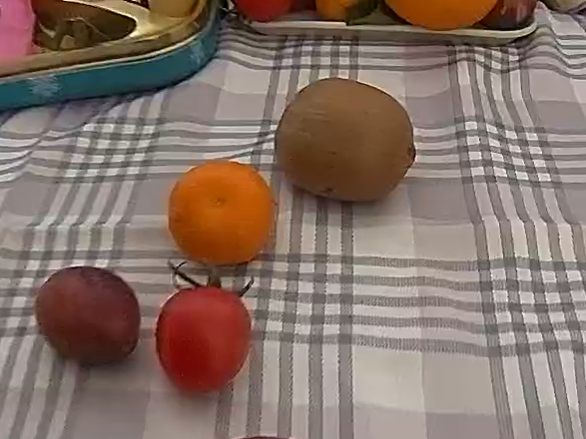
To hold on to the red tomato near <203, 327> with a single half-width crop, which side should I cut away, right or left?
right
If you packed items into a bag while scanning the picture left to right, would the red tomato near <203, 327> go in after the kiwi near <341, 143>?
no
